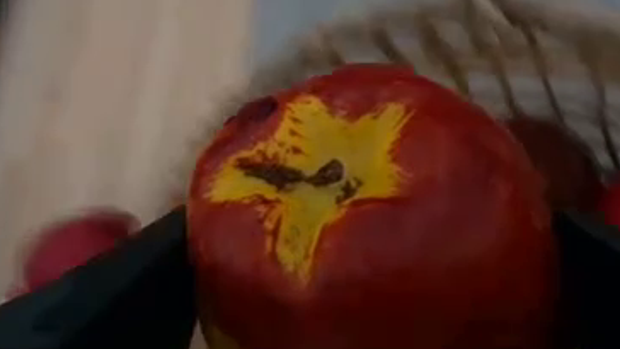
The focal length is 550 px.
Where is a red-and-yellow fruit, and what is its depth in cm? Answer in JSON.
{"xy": [372, 246], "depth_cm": 7.6}
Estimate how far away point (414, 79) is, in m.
0.097
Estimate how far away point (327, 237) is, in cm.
7.7
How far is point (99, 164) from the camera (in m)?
0.410
